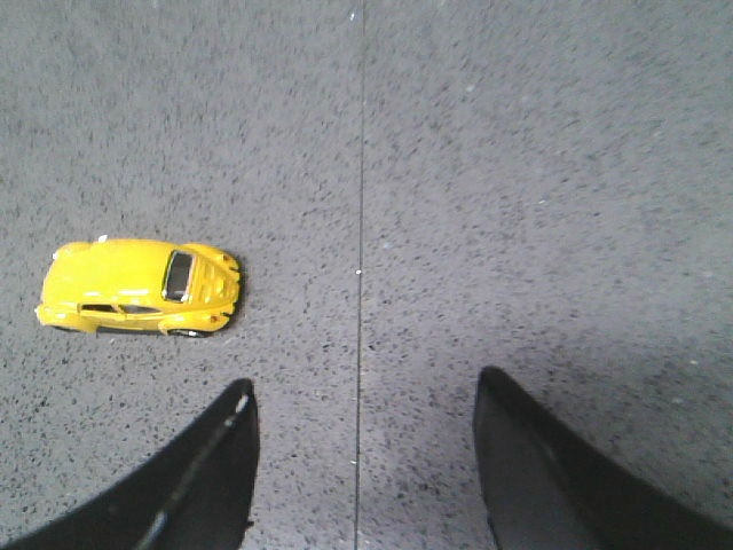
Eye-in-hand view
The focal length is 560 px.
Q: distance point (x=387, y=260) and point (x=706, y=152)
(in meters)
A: Estimated: 0.171 meters.
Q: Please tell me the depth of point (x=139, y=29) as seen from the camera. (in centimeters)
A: Looks like 40.6 centimeters.
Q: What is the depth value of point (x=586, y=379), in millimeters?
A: That's 255 millimeters.
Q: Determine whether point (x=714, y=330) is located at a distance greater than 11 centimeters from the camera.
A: yes
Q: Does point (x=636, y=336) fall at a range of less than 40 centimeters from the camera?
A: yes
